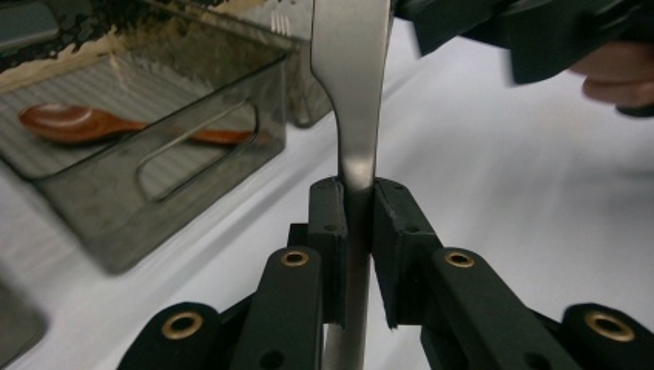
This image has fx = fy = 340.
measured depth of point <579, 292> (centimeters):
19.6
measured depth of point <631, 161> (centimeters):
28.4
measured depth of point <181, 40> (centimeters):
28.2
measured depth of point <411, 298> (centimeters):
7.5
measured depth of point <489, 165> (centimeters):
26.9
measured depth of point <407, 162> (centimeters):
26.6
